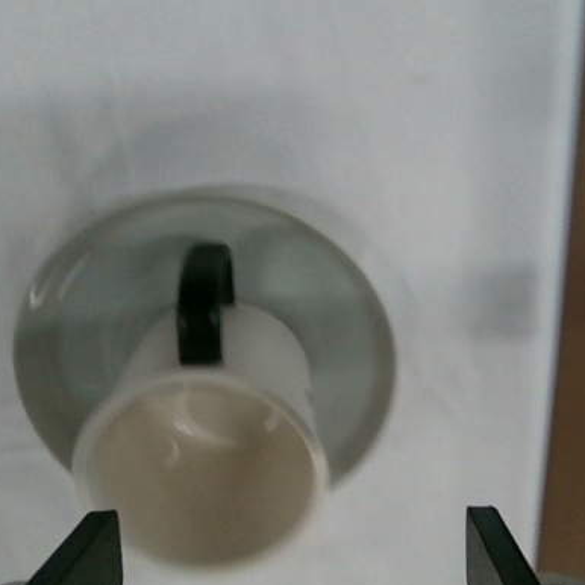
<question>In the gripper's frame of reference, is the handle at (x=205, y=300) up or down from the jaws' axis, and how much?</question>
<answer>Up 5.5 centimetres</answer>
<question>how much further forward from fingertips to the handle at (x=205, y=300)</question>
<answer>Around 5.6 centimetres</answer>
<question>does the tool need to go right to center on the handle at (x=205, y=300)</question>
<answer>No</answer>
